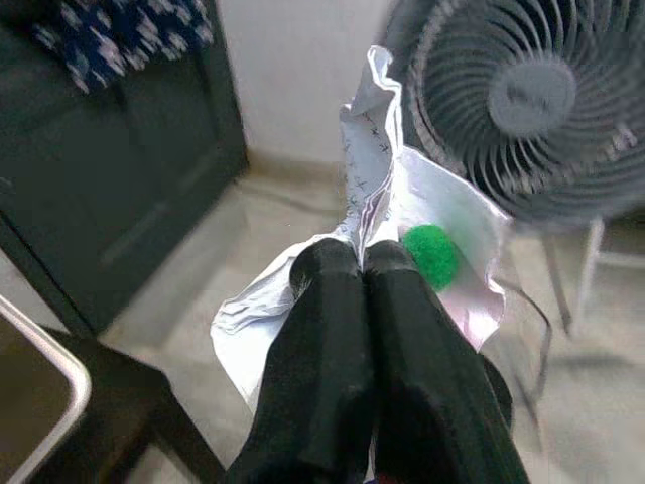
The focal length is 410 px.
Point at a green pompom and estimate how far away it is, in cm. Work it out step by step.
Pixel: (430, 247)
Edges: (418, 226), (451, 283)
Size in pixels = √((451 − 418)² + (283 − 226)²) = 66 px
True size ≈ 1.9 cm
Distance = focal length × true size / size in pixels = 410 × 1.9 / 66 = 11.8 cm
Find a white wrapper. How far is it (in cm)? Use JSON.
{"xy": [450, 202], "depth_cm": 12.3}
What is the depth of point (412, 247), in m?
0.119
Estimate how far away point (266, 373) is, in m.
0.065
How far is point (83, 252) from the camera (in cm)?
92.2
